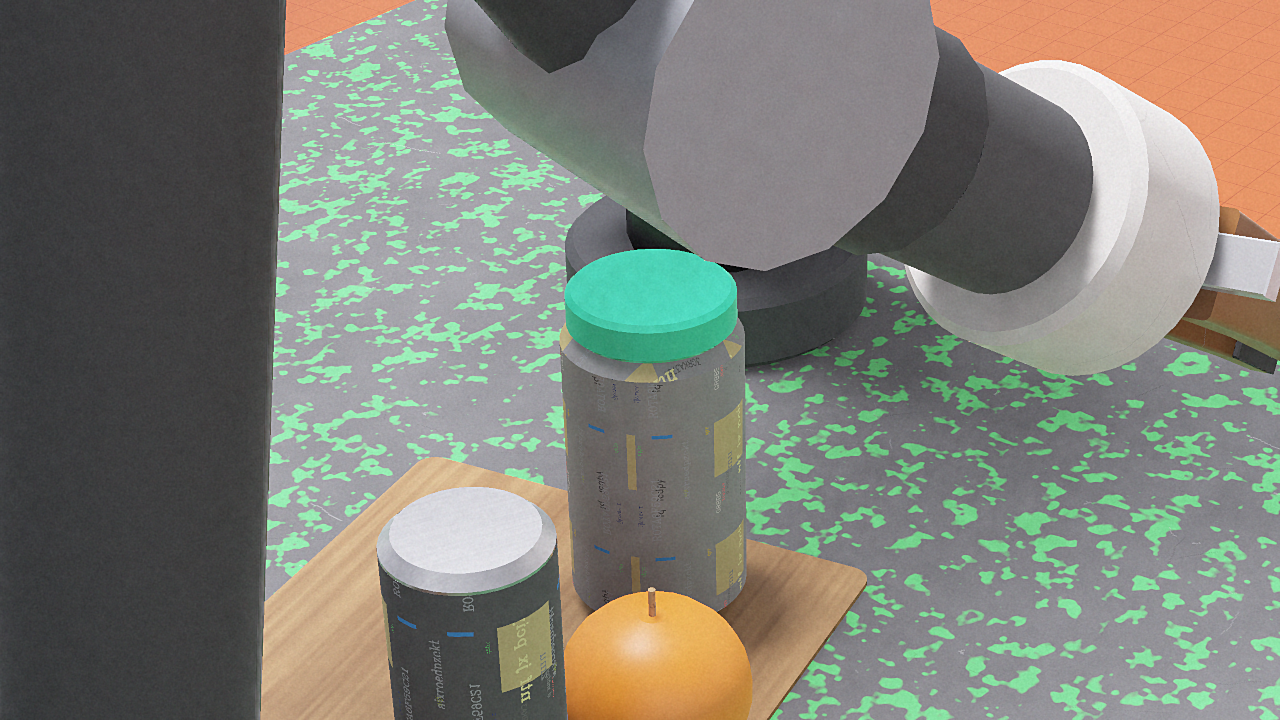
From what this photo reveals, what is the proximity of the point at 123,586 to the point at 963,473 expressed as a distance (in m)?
0.549

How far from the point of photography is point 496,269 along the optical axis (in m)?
1.103

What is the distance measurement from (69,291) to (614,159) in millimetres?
108

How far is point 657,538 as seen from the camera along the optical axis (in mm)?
819

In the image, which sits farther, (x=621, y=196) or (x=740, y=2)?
(x=621, y=196)

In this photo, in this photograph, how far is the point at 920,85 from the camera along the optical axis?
1.532ft

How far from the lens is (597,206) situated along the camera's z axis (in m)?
1.081

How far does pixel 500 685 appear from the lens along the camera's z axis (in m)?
0.667

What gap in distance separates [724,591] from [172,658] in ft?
1.362

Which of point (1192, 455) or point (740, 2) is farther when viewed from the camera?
point (1192, 455)

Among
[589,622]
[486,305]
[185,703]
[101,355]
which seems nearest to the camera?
[101,355]

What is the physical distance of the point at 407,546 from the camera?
663 millimetres

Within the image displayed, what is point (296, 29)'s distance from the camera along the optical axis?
3.312m

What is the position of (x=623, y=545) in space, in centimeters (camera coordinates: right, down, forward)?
(-0.6, 6.7, 82.3)

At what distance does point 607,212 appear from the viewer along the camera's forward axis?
1075 mm

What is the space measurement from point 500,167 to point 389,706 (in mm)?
452

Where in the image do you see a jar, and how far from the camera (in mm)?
[655, 428], 796 mm

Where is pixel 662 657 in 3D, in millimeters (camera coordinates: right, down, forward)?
(7, 96, 740)
